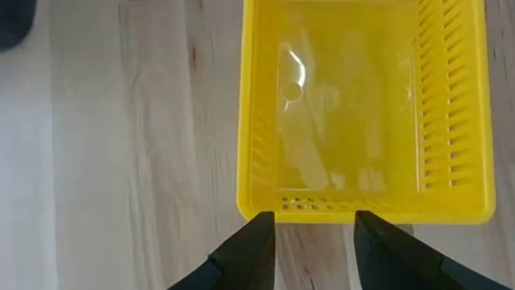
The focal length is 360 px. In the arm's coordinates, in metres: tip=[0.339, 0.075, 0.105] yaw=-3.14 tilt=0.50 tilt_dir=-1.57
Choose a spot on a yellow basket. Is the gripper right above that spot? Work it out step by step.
Yellow basket: pixel (361, 95)
Spot straight below the gripper: (309, 227)
Offset right in the image ~ 0.038 m
Offset up in the image ~ 0.083 m
Image right, in the arm's axes = (cos(yaw), sin(yaw)) = (cos(-3.14), sin(-3.14)) = (-1.000, -0.002)
Image up, in the arm's axes = (-sin(yaw), cos(yaw)) = (0.002, -1.000)
Move = offset right * image right + offset up * image up = 0.038 * (-1.000, -0.002) + 0.083 * (0.002, -1.000) = (-0.038, -0.083) m
Target = tip + move = (0.339, 0.075) + (-0.038, -0.083) = (0.301, -0.008) m
Distance to move = sqrt((-0.038)**2 + (-0.083)**2) = 0.091 m
Lined up (within 0.02 m)? 0.091 >= 0.02, so no
